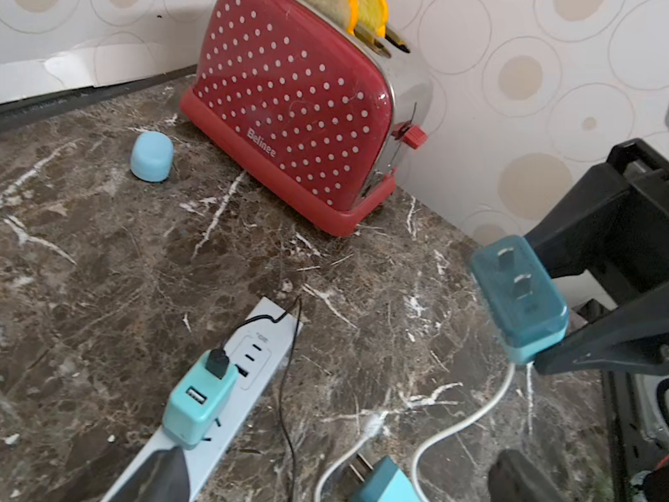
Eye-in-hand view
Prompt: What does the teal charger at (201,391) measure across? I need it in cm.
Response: It's about 2.9 centimetres across.

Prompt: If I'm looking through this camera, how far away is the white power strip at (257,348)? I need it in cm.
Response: Maybe 34.7 centimetres.

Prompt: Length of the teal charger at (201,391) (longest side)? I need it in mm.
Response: around 59 millimetres

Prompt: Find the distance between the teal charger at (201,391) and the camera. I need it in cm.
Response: Approximately 25.6 centimetres.

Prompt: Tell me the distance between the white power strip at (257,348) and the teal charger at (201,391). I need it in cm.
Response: Around 9.2 centimetres.

